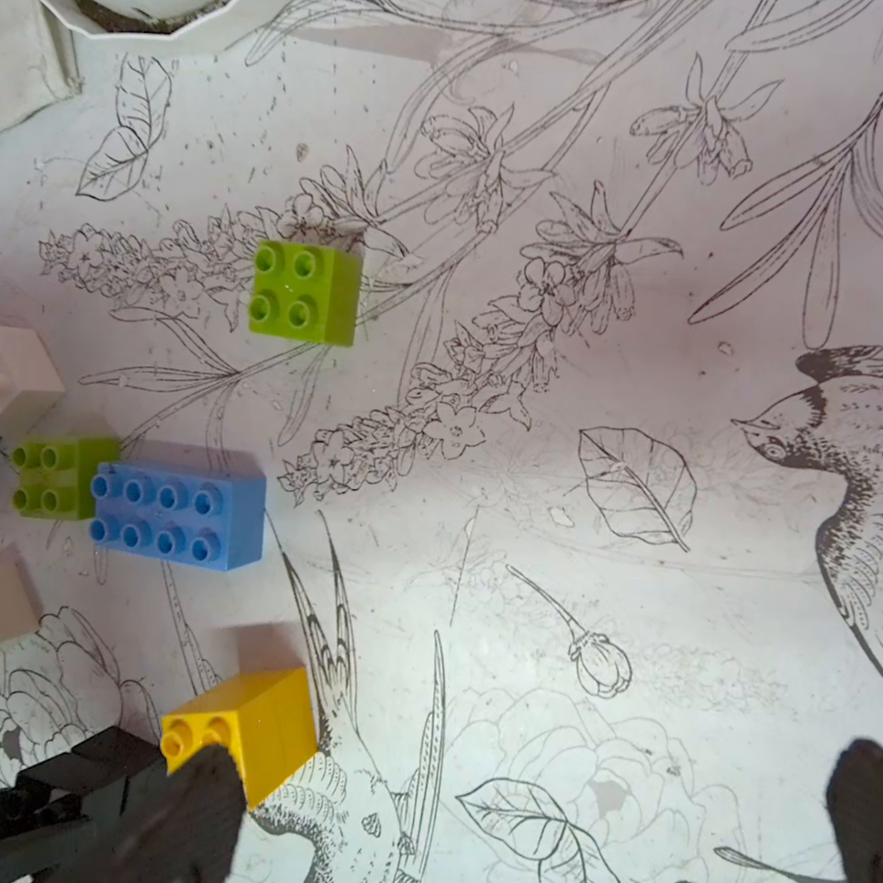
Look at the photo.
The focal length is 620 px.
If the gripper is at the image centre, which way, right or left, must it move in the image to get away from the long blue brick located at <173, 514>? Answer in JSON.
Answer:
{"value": "right"}
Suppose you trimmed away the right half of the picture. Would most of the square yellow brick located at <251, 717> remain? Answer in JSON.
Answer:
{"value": "yes"}
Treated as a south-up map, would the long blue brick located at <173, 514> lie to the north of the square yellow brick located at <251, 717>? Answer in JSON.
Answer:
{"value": "no"}
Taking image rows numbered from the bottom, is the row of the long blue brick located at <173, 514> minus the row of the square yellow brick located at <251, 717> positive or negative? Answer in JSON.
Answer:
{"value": "positive"}
